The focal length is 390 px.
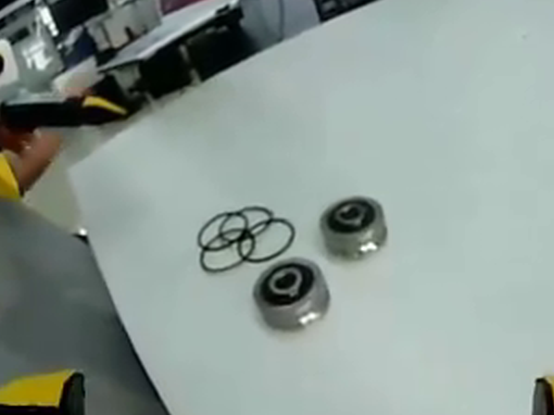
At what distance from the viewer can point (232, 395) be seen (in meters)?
0.19

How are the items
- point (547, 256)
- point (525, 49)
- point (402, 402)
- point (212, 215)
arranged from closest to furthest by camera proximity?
point (402, 402) → point (547, 256) → point (212, 215) → point (525, 49)

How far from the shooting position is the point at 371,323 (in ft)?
0.66

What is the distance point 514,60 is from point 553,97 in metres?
0.11

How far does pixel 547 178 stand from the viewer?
229mm

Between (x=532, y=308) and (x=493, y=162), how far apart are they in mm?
135

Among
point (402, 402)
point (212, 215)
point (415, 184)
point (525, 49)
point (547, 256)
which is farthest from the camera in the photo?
point (525, 49)

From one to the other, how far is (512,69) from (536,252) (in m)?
0.29

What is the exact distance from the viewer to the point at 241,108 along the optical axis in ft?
1.70

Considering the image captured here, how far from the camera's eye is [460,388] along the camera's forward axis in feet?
0.50

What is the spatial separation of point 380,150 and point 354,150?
0.03 meters

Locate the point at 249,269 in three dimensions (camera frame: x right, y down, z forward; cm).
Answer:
(-1.9, 4.3, 26.6)

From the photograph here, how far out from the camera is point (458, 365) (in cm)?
16.2

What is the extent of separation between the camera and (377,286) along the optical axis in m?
0.22

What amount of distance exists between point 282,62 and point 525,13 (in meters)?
0.45

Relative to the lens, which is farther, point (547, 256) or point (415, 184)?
point (415, 184)

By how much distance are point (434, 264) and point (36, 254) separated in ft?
1.05

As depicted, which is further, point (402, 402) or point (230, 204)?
point (230, 204)

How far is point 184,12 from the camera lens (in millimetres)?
835

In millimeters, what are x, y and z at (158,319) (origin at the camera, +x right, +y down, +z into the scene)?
(-83, 78, 256)

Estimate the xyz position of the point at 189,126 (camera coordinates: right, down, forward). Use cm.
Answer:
(-12.3, -11.1, 53.1)

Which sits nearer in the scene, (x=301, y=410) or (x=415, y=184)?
(x=301, y=410)

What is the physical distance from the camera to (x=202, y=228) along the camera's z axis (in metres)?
0.32
